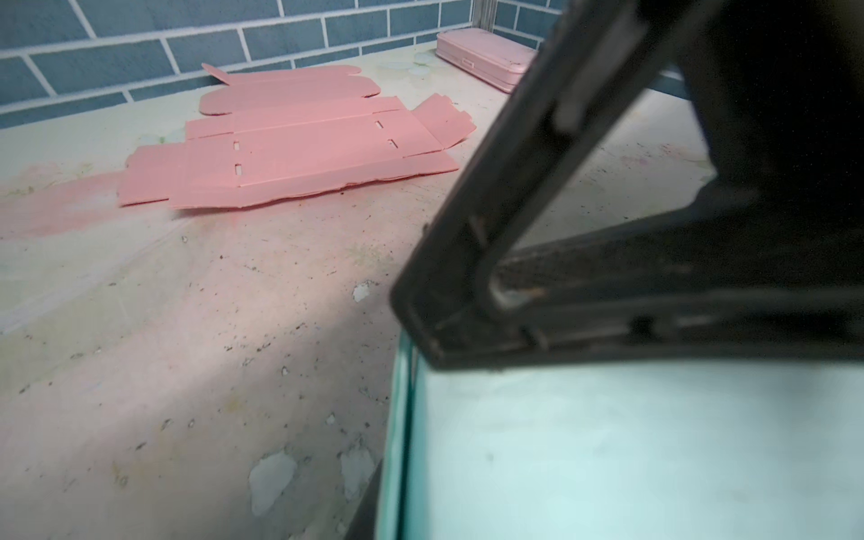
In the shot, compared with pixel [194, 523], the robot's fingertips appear higher.
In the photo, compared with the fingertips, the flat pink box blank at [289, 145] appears higher.
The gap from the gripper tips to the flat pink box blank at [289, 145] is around 309 mm.
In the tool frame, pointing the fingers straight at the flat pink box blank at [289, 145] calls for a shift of 126 mm to the left and 77 mm up.
